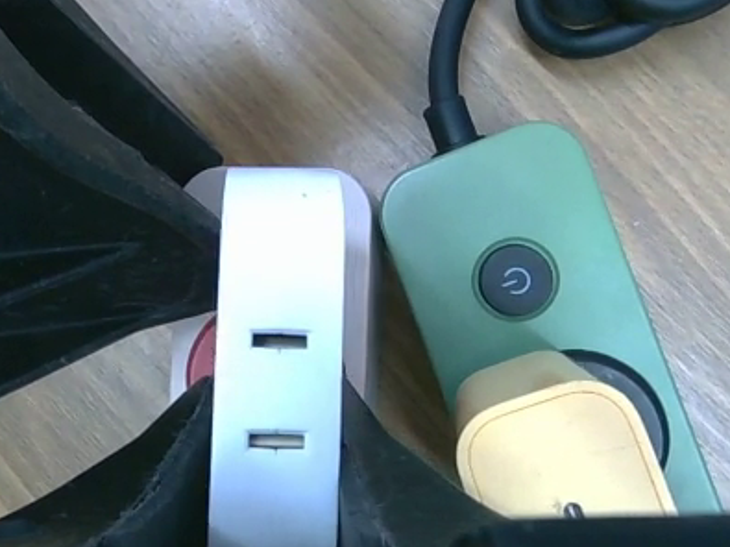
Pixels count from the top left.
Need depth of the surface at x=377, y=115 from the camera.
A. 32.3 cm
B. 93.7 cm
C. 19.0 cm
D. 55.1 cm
C
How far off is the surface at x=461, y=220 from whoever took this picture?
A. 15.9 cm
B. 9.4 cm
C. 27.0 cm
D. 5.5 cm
A
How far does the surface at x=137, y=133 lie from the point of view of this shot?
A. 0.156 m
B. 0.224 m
A
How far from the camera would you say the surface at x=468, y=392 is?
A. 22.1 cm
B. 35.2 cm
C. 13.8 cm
C
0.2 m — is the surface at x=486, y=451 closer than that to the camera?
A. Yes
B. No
A
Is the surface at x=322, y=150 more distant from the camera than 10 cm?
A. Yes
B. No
A
